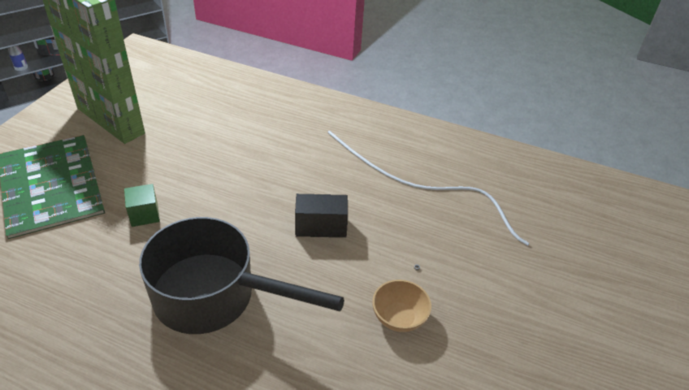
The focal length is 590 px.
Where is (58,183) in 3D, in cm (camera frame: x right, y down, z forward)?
(-55.7, -2.3, 116.0)

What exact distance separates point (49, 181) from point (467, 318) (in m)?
0.833

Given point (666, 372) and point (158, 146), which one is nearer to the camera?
point (666, 372)

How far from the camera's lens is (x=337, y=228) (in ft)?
3.567

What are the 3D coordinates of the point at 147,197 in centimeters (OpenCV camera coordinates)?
(-36.0, 0.4, 108.5)

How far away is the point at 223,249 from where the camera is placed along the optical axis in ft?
3.407

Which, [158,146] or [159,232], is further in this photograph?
[158,146]

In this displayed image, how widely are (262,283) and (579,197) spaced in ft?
2.292

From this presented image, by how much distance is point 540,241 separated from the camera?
3.681 ft

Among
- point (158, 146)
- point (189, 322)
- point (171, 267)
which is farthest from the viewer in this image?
point (158, 146)

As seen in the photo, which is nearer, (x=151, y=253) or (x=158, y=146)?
(x=151, y=253)

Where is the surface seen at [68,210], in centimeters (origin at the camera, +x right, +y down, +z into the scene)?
(-51.4, 3.0, 110.8)

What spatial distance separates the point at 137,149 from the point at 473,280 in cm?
74.1

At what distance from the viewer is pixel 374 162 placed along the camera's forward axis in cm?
126.7

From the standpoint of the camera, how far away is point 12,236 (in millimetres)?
1066

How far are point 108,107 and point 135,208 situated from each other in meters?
0.279

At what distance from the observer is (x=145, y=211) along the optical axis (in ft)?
3.555

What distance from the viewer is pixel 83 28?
1.112 m

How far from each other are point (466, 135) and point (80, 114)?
0.873 metres

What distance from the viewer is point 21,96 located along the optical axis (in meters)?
2.520

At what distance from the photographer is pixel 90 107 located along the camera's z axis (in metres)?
1.293

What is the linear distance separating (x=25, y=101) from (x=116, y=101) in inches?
62.03

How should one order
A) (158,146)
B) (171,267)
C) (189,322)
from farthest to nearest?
(158,146), (171,267), (189,322)
